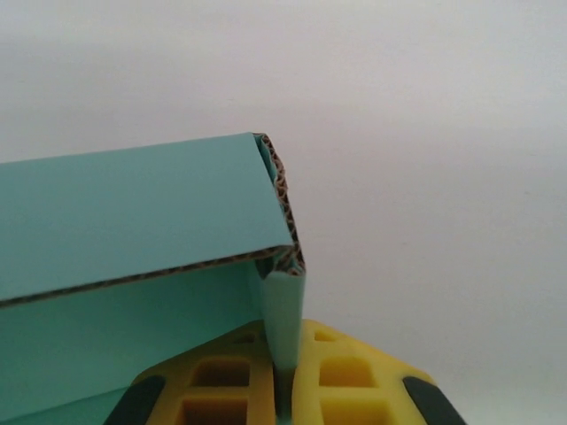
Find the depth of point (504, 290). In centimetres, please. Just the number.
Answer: 16.5
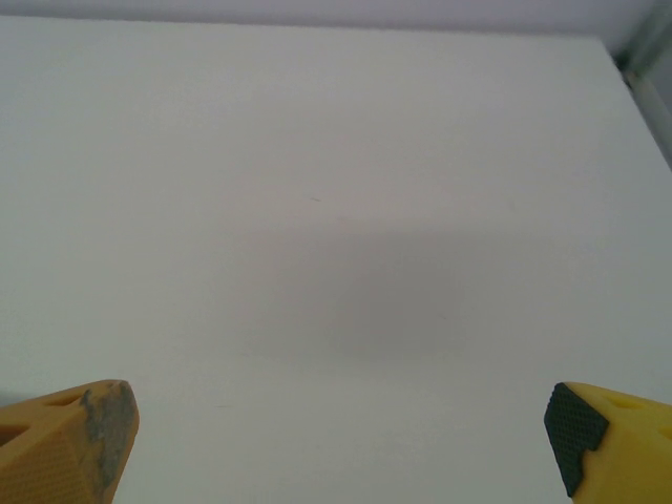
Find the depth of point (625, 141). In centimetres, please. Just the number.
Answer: 37.5
